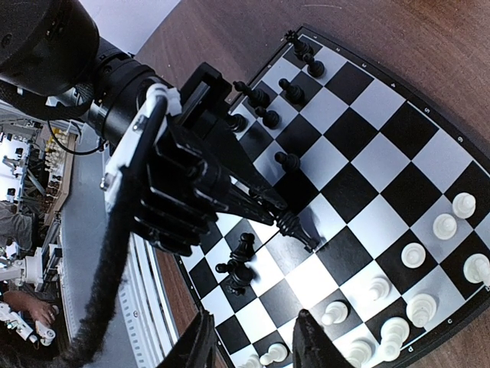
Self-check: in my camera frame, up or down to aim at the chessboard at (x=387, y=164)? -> up
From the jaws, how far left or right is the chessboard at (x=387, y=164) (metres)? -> 0.093 right
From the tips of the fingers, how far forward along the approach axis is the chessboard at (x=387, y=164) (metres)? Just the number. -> 0.091
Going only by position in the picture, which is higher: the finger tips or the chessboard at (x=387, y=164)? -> the chessboard at (x=387, y=164)
